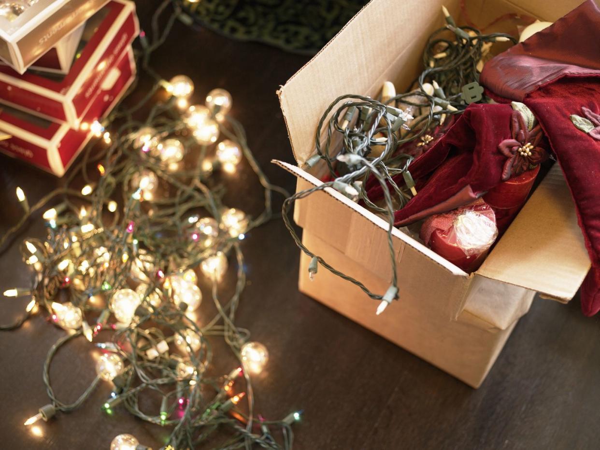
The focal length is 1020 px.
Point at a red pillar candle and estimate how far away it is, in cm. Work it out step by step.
Position in the image: (462, 234)
Endpoints: (424, 242), (496, 227)
Size in the image = √((496 − 424)² + (242 − 227)²) = 74 px
Actual size ≈ 7.9 cm
Depth = focal length × actual size / size in the image = 1020 × 7.9 / 74 = 108.9 cm
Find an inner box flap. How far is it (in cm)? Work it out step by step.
Position in the image: (542, 244)
Endpoints: (532, 289), (562, 170)
Size in the image = √((562 − 532)² + (289 − 170)²) = 123 px
Actual size ≈ 13.1 cm
Depth = focal length × actual size / size in the image = 1020 × 13.1 / 123 = 108.6 cm
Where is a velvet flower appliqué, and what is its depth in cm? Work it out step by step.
Position in the image: (521, 147)
Endpoints: (515, 175), (522, 114)
Size in the image = √((522 − 515)² + (175 − 114)²) = 61 px
Actual size ≈ 6.6 cm
Depth = focal length × actual size / size in the image = 1020 × 6.6 / 61 = 110.4 cm
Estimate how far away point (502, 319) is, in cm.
113.9
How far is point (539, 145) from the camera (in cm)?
110.6
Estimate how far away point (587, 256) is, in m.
1.06
